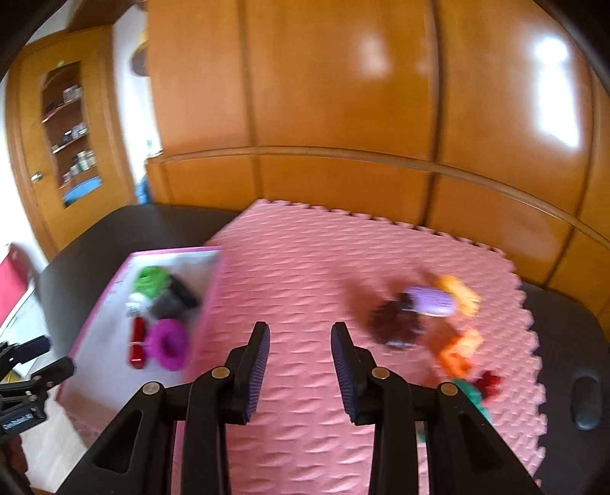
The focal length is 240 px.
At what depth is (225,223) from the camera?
52.6 centimetres

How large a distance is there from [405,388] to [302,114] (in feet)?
1.53

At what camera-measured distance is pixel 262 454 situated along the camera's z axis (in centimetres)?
15.5

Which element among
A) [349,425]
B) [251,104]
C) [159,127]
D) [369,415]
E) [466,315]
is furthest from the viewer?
[159,127]

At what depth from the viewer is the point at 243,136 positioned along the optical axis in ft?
1.53

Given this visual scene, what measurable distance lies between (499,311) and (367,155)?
355 mm

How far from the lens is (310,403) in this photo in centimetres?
19.5

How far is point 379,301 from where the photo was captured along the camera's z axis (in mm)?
291

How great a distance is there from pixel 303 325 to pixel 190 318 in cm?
13.4

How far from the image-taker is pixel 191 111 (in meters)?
0.46

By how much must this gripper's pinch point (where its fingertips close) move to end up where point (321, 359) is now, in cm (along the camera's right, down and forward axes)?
(2.1, 6.2, 10.4)

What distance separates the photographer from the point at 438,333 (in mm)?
243

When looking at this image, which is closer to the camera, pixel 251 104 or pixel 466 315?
pixel 466 315

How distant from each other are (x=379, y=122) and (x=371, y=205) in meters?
0.17

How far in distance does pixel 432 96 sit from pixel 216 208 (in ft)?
1.99

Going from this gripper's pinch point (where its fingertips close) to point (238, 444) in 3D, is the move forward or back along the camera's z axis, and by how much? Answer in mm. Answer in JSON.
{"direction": "forward", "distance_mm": 32}

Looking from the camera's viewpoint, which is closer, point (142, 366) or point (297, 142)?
point (142, 366)

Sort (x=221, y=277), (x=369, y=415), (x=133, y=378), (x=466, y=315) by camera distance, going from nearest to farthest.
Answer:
1. (x=369, y=415)
2. (x=133, y=378)
3. (x=466, y=315)
4. (x=221, y=277)

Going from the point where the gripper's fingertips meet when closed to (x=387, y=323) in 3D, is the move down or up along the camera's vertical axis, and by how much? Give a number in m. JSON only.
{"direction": "down", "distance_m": 0.023}

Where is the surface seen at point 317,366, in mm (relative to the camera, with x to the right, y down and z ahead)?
(18, 104, 227)

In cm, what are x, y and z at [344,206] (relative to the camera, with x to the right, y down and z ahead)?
(9.4, -12.5, 48.2)

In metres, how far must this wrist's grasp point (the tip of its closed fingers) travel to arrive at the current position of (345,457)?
0.14

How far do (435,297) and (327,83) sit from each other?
39.6 centimetres

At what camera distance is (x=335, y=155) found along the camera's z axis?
0.42 m

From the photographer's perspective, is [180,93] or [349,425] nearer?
[349,425]

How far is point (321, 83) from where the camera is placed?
336mm

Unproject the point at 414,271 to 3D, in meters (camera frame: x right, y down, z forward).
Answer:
(0.176, 0.008, 0.330)
